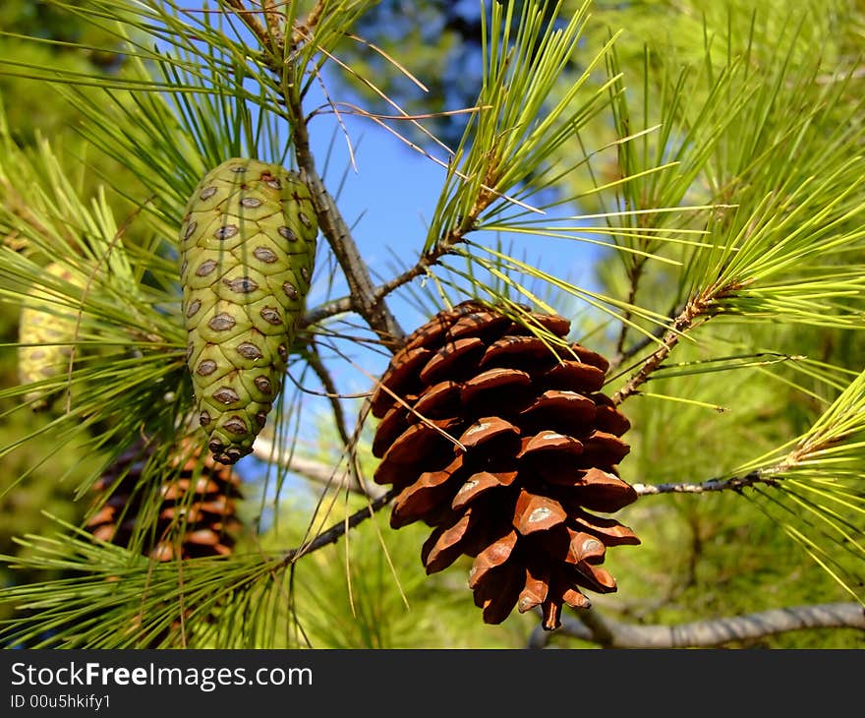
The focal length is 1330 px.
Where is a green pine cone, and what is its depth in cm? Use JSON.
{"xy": [242, 294], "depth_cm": 34.7}
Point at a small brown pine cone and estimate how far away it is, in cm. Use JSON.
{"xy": [504, 457], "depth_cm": 36.2}
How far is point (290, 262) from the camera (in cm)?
35.8
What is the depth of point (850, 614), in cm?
48.0
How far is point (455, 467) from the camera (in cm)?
35.6
